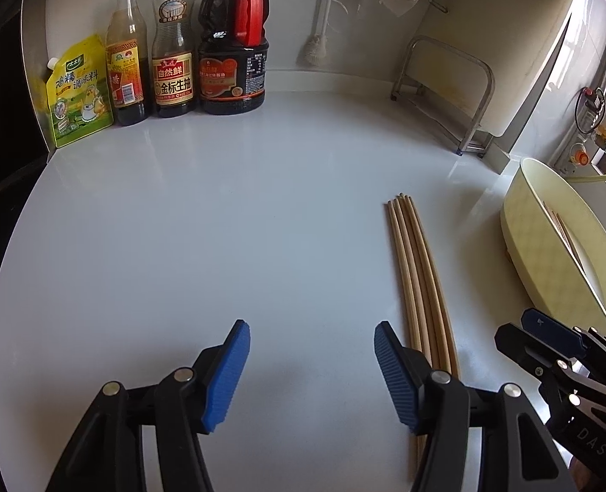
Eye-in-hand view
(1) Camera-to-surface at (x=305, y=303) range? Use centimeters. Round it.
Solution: 17 centimeters
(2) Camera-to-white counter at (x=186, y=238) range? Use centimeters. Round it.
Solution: 19 centimeters
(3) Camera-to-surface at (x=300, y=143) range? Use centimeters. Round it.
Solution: 30 centimeters
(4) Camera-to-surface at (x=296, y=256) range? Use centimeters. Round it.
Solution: 19 centimeters
